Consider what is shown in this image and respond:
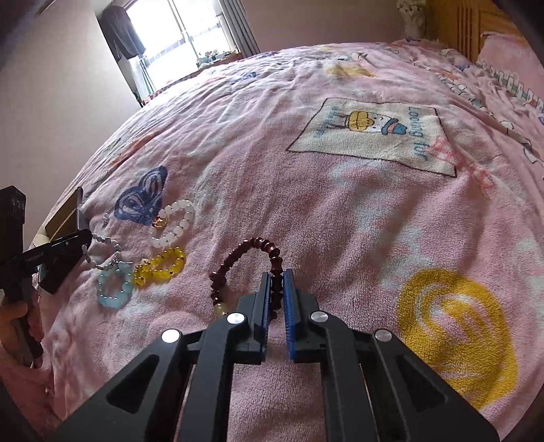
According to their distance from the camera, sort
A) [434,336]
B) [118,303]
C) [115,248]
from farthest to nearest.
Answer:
[115,248] → [118,303] → [434,336]

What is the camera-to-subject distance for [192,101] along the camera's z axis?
526 millimetres

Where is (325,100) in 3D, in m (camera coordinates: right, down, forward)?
(0.084, -0.202, 0.292)

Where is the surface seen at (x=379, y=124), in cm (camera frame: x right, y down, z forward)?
(13.2, -12.5, 21.6)

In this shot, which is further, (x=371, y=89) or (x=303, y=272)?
(x=371, y=89)

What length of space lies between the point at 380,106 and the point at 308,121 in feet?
0.39

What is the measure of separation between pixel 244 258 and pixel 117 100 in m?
2.30

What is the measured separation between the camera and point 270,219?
0.561 ft

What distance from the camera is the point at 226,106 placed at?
0.40 meters

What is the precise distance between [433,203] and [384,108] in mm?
191

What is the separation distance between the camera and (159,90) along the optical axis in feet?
5.56

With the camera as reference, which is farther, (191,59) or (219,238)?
(191,59)

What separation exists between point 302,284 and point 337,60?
729mm

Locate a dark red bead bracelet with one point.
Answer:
(238, 253)

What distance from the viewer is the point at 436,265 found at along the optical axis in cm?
10.5

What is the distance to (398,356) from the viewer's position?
0.05 metres

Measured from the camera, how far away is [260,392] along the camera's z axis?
9.4cm

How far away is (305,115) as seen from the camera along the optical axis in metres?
0.26
